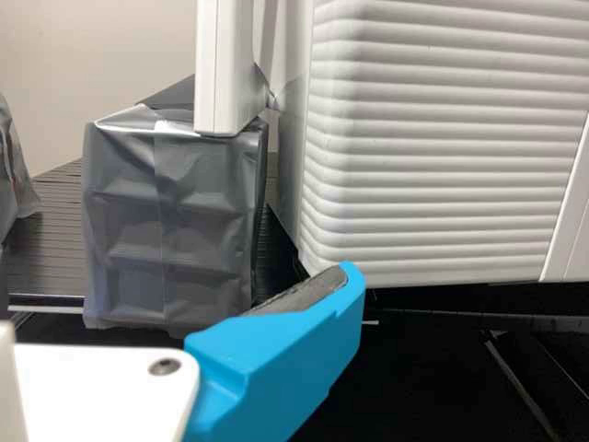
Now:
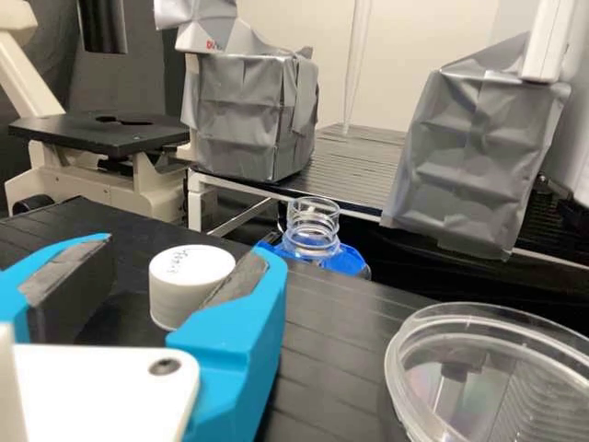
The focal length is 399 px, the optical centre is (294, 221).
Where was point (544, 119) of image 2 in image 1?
[238, 178]
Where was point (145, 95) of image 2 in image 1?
out of view
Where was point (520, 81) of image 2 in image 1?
[198, 135]
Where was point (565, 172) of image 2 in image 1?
[291, 225]
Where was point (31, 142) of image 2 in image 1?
out of view
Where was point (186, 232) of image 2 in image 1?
out of view
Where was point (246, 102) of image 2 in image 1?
out of view
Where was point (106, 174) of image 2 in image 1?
out of view
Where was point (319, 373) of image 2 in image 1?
out of view
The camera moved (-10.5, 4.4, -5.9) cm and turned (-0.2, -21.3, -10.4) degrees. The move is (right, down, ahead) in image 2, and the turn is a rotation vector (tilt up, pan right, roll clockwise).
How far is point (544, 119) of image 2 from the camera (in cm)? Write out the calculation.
In image 1: (238, 178)
Lens distortion: small
Without the rotation = (238, 178) rotated by (0.2, 21.3, 10.4) degrees = (397, 180)
Shift in x = 397 − 544 = -147 px
Pixels from centre = 397 − 294 = 103 px
Depth = (focal length × move right − pixels from centre × move ahead) ÷ shift = (399 × (-10.5) − 103 × (-5.9)) ÷ (-147) = (-4189.5 − (-607.7)) ÷ (-147) = -3581.8 ÷ (-147) = 24.4 cm
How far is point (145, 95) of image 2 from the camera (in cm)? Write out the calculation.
In image 1: out of view, so can't triangulate
Depth ≈ 121.3 cm
